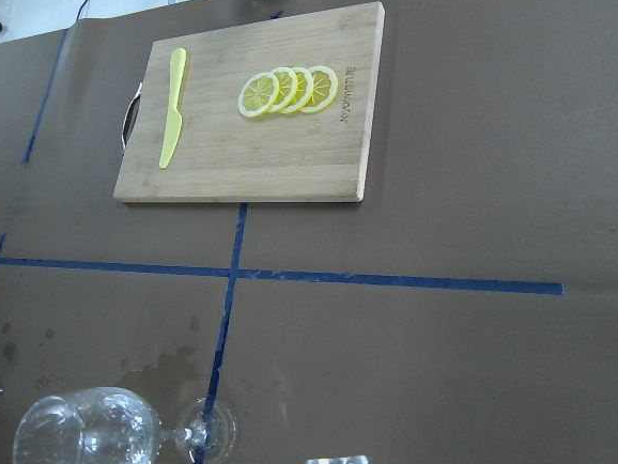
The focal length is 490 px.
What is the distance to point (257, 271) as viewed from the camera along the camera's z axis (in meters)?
0.536

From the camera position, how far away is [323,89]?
553mm

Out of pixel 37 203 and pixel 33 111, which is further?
pixel 33 111

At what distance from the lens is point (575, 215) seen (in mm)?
435

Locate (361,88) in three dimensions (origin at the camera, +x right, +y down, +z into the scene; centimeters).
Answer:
(5.8, -15.7, 54.0)

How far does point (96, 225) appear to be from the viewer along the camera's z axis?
2.131ft

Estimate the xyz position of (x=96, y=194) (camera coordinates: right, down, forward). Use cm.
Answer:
(-28.9, -5.2, 66.8)

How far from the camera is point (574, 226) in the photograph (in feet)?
1.421

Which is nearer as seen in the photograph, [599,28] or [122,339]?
[599,28]

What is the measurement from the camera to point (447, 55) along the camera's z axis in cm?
53.3

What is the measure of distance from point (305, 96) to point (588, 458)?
16.77 inches

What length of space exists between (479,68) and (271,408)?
403mm

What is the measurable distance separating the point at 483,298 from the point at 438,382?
83 mm

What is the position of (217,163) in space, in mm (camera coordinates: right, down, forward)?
(-108, -82, 583)

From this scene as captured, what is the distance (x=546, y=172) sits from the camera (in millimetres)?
456

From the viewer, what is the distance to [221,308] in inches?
21.19

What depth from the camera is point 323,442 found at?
0.454m

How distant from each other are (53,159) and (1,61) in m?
0.292

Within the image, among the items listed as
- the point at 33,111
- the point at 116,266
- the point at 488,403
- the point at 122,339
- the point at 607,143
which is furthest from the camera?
the point at 33,111

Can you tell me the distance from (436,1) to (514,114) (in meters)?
0.173

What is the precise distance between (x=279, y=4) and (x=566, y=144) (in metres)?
0.392

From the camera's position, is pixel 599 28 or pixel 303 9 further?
pixel 303 9

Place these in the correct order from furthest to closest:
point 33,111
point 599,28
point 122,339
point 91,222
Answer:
point 33,111 > point 91,222 > point 122,339 > point 599,28
